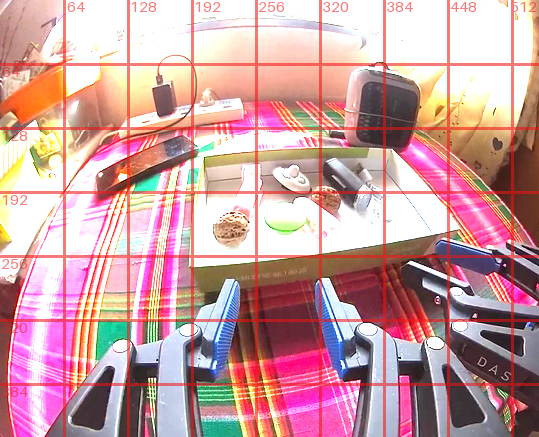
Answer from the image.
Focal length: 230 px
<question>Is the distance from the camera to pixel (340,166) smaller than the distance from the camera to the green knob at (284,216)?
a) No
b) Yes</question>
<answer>a</answer>
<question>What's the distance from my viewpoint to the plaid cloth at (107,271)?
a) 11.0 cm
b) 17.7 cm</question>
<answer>b</answer>
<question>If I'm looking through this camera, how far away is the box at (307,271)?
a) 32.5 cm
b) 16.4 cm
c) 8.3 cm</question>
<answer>b</answer>
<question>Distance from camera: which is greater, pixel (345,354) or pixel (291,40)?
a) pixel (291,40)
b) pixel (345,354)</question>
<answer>a</answer>
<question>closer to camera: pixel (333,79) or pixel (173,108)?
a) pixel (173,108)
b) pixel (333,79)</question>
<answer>a</answer>
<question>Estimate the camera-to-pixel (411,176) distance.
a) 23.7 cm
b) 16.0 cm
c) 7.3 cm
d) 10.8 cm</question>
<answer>a</answer>
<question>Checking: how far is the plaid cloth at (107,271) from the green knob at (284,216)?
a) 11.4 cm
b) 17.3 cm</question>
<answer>b</answer>
